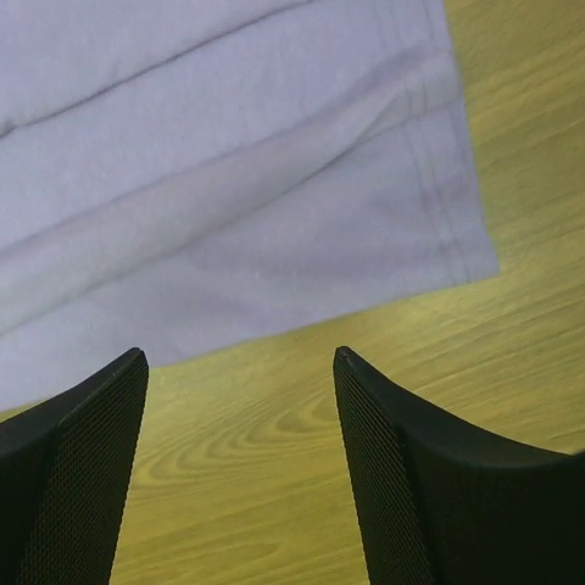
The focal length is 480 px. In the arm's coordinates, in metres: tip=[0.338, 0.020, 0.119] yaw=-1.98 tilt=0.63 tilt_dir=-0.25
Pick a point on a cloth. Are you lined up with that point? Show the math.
Cloth: at (182, 179)
Spot straight below the gripper: (267, 284)
Error right in the picture: about -0.042 m
Error up in the picture: about 0.052 m
Picture right, in the arm's axes = (cos(yaw), sin(yaw)) = (cos(-1.98), sin(-1.98)) = (-0.398, -0.917)
Picture up, in the arm's axes = (-sin(yaw), cos(yaw)) = (0.917, -0.398)
Move = error right * picture right + error up * picture up = -0.042 * (-0.398, -0.917) + 0.052 * (0.917, -0.398) = (0.064, 0.018) m
New position = tip + move = (0.338, 0.020) + (0.064, 0.018) = (0.402, 0.038) m
Length of the move = sqrt(0.064^2 + 0.018^2) = 0.066 m
Lined up (within 0.02 m)? 0.066 >= 0.02, so no
